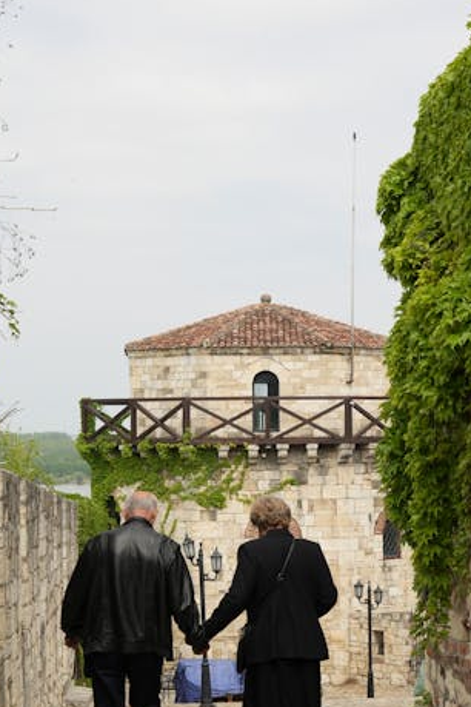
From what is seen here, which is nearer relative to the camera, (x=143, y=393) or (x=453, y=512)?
(x=453, y=512)

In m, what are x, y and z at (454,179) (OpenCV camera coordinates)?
(1.62, -1.29, 10.07)

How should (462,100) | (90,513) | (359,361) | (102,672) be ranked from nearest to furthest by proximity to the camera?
(102,672) < (462,100) < (90,513) < (359,361)

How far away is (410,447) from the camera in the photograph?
34.4ft

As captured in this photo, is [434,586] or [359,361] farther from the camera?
[359,361]

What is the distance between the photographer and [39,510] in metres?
13.6

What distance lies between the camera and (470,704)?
31.5 ft

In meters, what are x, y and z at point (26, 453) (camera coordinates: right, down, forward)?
(-5.06, 2.43, 33.12)

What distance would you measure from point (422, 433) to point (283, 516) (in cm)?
281

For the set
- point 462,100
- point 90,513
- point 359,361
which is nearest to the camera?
point 462,100

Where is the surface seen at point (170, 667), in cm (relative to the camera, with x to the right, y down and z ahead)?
(-150, 718, 3097)

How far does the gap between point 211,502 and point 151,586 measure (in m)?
25.2

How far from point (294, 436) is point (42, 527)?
1869cm

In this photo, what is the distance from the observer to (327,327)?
3824 centimetres

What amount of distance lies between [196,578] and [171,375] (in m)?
6.45

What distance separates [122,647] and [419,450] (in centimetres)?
390

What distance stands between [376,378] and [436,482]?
26.7 metres

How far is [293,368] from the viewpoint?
36476 mm

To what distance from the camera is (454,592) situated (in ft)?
33.1

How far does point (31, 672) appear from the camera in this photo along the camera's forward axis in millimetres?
12736

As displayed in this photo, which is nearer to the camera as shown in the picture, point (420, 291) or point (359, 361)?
point (420, 291)

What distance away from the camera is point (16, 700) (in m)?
11.4

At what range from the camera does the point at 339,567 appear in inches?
1271
